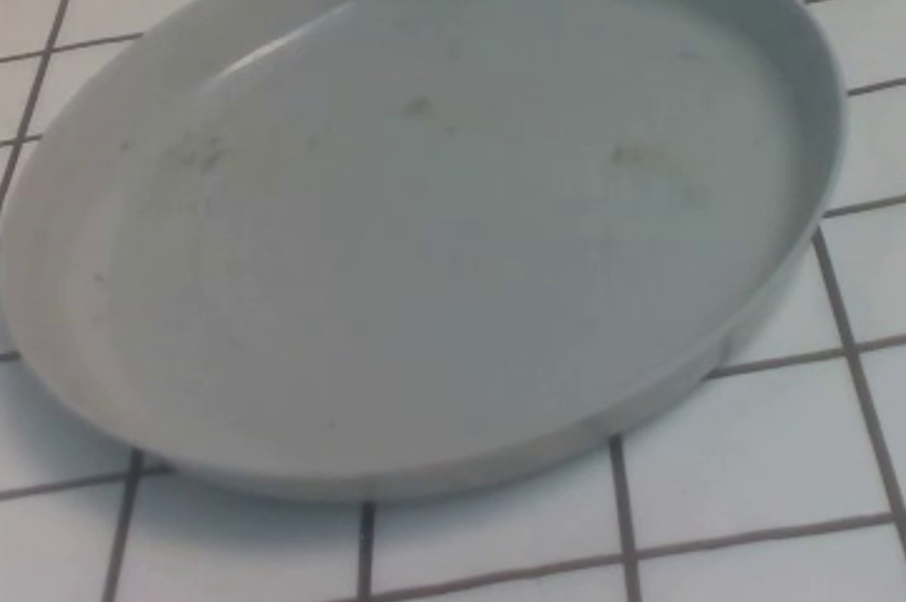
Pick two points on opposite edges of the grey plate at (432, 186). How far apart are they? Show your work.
Physical size ~ 19.4 cm
Edges: (13, 347), (837, 72)
Size in pixels = sqrt((837 - 13)**2 + (347 - 72)**2) = 869 px
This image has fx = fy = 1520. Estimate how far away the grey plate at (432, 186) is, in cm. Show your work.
Depth = focal length * physical size / size in pixels = 1520 * 19.4 / 869 = 33.9 cm
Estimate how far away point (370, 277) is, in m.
0.352
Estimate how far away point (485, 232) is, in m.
0.357
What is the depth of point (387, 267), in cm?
35.4
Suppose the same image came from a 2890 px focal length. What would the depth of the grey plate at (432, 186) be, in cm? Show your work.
Depth = focal length * physical size / size in pixels = 2890 * 19.4 / 869 = 64.5 cm
